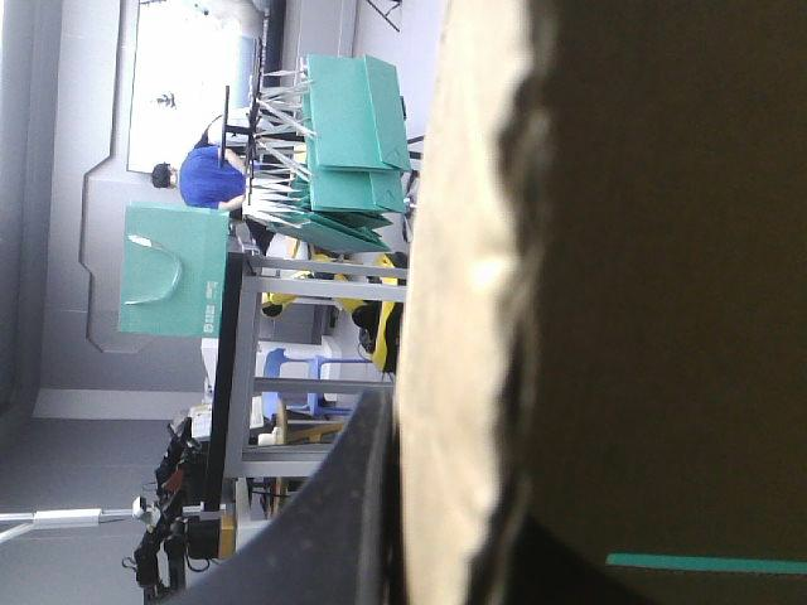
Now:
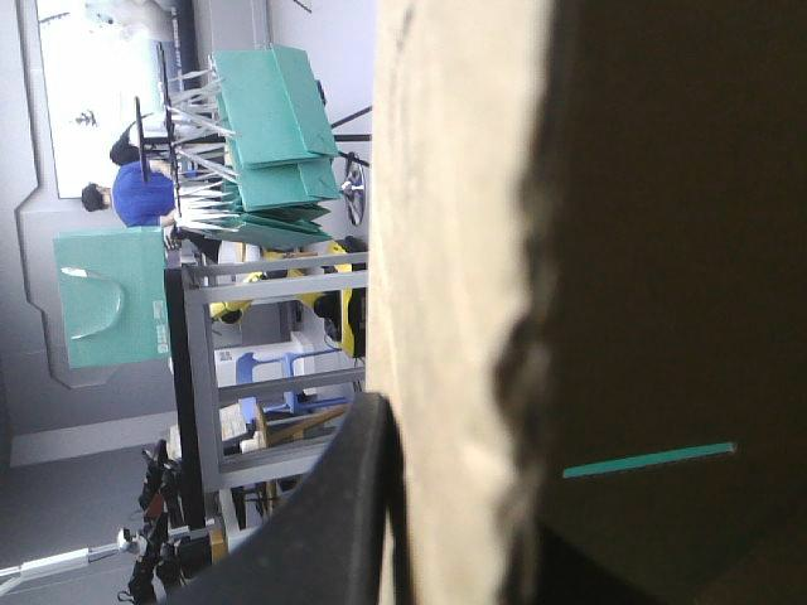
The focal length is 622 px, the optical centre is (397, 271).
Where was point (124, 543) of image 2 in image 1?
[138, 511]
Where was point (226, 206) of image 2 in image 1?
[293, 202]
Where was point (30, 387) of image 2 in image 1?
[67, 345]
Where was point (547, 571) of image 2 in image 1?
on the gripper
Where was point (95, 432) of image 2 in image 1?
[118, 400]
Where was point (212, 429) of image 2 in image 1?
[243, 414]
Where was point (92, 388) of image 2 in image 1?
[124, 357]
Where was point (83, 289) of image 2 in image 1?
[145, 258]
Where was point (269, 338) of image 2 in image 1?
[300, 338]
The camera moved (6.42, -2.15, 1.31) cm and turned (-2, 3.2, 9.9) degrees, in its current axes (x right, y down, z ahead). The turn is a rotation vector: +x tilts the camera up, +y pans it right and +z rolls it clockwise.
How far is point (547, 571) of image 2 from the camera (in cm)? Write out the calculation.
Match in image 1: it moves with the camera, so can't triangulate
Depth ≈ 6.1 cm
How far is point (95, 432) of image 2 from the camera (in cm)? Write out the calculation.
Match in image 1: (118, 400)
Lens distortion: small
With the camera's turn undone = (118, 400) rotated by (2, -3.2, -9.9) degrees = (103, 430)
Disparity in x = 103 - 95 = 8 px, too small to triangulate
Depth ≈ 587.2 cm
